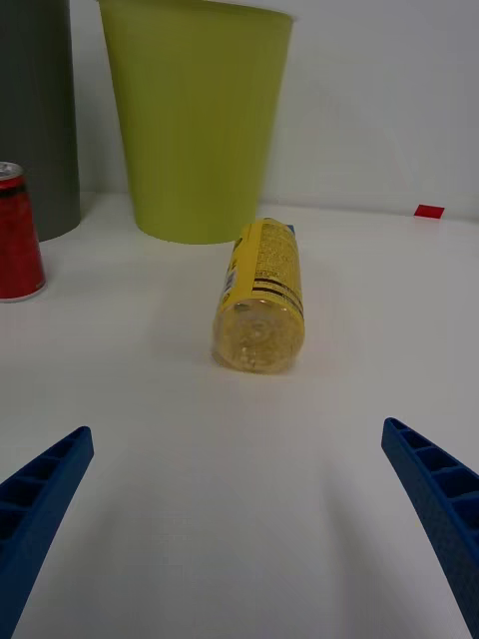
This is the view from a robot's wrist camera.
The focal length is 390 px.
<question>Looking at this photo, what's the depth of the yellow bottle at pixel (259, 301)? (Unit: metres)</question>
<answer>0.248</answer>
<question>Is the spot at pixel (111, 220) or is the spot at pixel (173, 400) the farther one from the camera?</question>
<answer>spot at pixel (111, 220)</answer>
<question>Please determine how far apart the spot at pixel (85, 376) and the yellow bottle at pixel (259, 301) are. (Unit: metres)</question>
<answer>0.132</answer>
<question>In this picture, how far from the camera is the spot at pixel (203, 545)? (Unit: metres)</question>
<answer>0.184</answer>
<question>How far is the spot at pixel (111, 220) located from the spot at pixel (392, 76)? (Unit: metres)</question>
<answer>0.418</answer>
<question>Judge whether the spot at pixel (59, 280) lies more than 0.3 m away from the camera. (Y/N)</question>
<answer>Y</answer>
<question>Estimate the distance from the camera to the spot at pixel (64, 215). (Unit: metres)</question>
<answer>0.451</answer>
